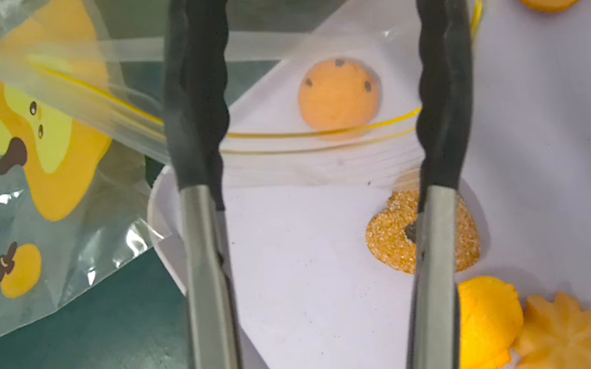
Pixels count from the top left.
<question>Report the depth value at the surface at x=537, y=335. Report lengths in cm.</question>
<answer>19.5</answer>
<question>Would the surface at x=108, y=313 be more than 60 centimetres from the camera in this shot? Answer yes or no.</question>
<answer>no</answer>
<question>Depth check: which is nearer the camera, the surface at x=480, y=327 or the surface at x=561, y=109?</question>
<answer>surface at x=480, y=327</answer>
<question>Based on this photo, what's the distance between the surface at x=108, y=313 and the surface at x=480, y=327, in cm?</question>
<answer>19.2</answer>
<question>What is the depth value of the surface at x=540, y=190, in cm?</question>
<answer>21.7</answer>
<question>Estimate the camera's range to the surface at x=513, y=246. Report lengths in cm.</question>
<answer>21.4</answer>
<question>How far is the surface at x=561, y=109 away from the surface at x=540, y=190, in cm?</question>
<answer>4.0</answer>
